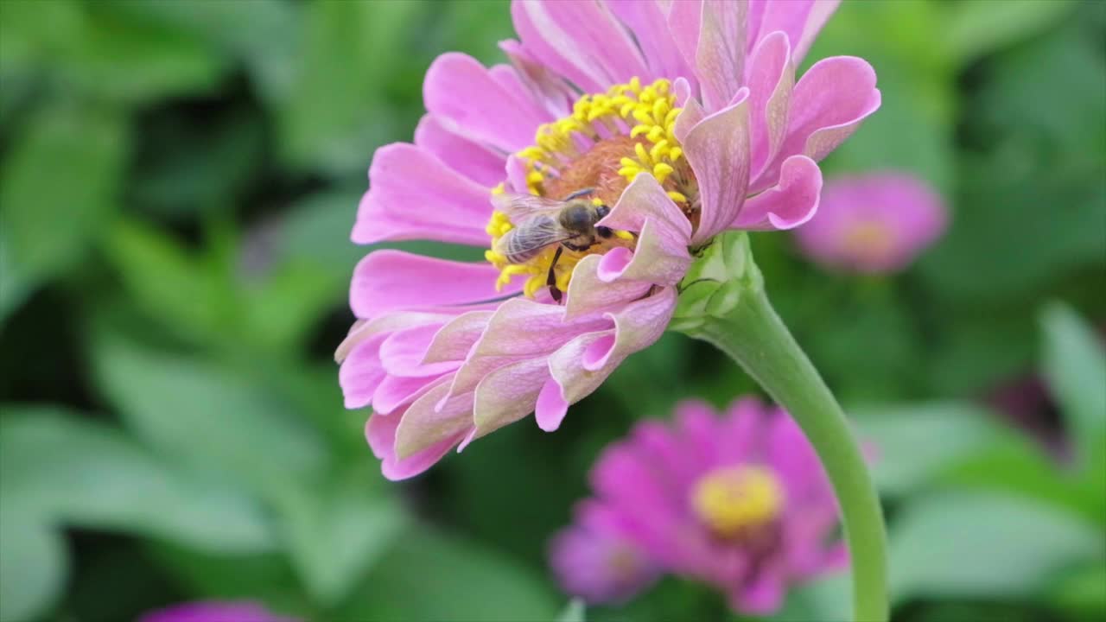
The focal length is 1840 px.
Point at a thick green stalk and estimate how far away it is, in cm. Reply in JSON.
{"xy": [793, 390], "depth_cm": 19.6}
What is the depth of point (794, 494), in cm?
34.0
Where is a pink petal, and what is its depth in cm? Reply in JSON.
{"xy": [418, 282], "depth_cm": 22.4}
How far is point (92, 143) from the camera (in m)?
0.388
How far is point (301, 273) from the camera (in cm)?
36.7
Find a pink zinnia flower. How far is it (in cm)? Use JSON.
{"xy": [715, 504], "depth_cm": 33.4}
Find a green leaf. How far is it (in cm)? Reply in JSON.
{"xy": [208, 416], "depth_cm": 34.5}
